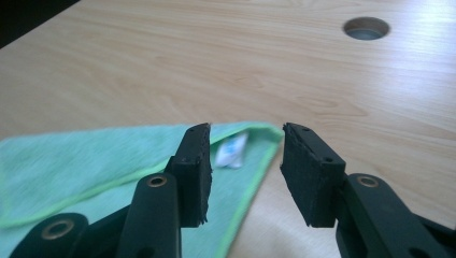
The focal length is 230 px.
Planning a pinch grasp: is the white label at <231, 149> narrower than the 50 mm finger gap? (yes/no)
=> yes
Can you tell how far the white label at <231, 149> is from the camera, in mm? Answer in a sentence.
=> The white label at <231, 149> lies at roughly 203 mm from the camera.
